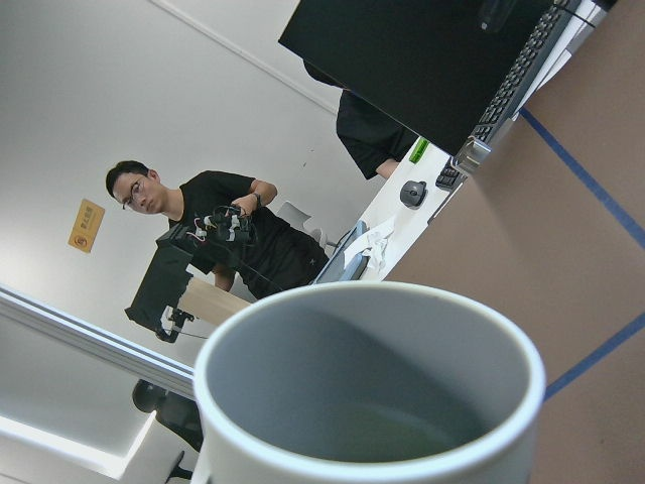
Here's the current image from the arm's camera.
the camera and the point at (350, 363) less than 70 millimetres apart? no
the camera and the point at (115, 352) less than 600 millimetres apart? no
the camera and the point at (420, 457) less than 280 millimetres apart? yes
